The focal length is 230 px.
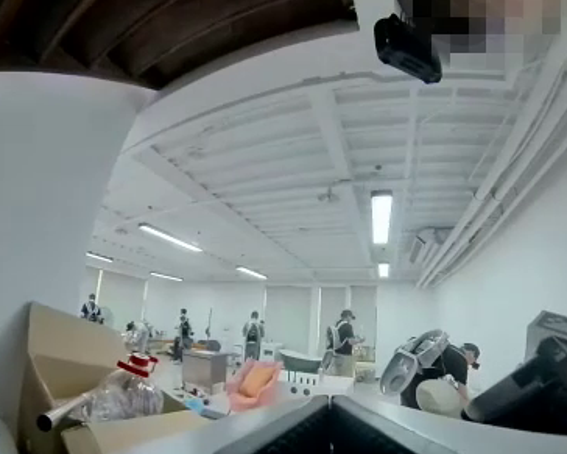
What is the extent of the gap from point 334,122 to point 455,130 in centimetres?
91.7

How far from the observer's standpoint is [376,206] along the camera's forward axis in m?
2.01

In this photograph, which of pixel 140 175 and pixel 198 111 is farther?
pixel 140 175

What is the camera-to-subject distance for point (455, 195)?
83.67 inches

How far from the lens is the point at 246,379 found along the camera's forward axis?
2.84 m

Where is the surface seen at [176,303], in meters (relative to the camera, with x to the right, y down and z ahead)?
(-2.451, 1.617, 5.016)

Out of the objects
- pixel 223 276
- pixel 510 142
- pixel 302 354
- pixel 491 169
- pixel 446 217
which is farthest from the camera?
pixel 223 276

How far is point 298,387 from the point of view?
2828 mm

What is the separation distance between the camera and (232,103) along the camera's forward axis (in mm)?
1382

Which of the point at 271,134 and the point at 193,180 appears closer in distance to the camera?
the point at 271,134

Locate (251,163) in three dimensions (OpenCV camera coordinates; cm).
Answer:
(-30.5, -60.5, 228.5)

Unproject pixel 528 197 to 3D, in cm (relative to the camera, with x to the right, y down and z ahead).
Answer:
(199.6, -38.0, 136.7)

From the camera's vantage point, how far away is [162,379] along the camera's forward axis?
368.1 centimetres

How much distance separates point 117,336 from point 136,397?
2.254 ft

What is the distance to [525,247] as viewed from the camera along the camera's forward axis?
1.39 meters

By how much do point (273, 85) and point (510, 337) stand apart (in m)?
2.79

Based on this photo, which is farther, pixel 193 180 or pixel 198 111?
pixel 193 180

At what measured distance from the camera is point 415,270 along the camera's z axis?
3816 millimetres

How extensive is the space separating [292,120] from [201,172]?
3.840 feet

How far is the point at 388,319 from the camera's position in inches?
151.49

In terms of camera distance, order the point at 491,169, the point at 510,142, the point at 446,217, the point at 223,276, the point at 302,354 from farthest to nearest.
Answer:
the point at 223,276
the point at 302,354
the point at 446,217
the point at 491,169
the point at 510,142

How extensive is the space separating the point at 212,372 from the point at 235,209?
2.96 metres

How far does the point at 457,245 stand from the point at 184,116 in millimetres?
3118
